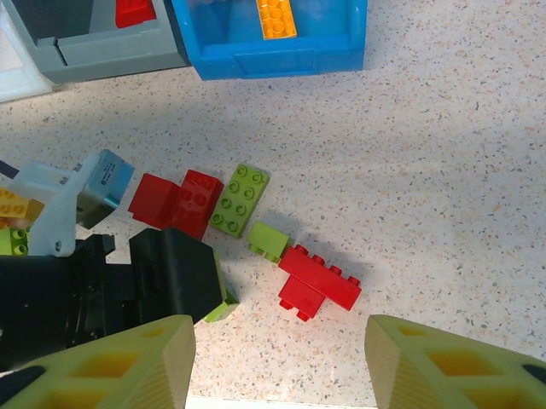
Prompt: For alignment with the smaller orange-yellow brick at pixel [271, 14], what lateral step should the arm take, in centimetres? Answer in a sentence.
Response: The left/right displacement of the smaller orange-yellow brick at pixel [271, 14] relative to the tool tip is 0.5 cm left.

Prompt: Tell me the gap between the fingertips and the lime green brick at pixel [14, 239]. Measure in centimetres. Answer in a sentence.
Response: From the end effector fingertips to the lime green brick at pixel [14, 239] it is 33.7 cm.

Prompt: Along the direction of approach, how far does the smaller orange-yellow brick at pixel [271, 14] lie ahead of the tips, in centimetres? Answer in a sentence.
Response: Looking down the gripper's axis, the fingertips are behind the smaller orange-yellow brick at pixel [271, 14] by 30.1 cm.

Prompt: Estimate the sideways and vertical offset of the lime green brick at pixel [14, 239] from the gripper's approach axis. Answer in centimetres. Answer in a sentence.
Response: The in-plane displacement from the gripper axis to the lime green brick at pixel [14, 239] amounts to 25.2 cm left and 9.5 cm down.

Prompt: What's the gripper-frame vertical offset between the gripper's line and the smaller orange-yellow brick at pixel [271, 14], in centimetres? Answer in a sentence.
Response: The vertical component of the smaller orange-yellow brick at pixel [271, 14]'s offset from the gripper axis, in the wrist image, is 9.8 cm up.

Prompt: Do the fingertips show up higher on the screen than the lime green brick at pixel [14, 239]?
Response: No.

